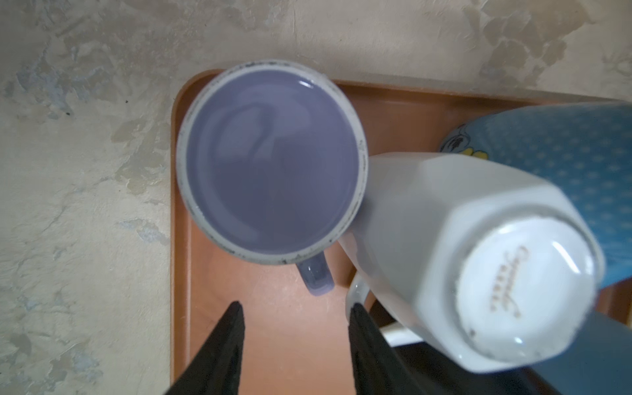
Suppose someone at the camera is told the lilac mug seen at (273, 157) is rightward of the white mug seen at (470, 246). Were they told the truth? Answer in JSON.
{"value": "no"}
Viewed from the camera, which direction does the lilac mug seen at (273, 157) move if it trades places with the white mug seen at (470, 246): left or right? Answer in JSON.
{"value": "right"}
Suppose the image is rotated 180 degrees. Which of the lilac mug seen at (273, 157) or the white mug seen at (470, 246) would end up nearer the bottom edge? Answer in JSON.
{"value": "the lilac mug"}
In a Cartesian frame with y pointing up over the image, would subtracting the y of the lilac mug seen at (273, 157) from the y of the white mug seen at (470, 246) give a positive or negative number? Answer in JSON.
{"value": "negative"}
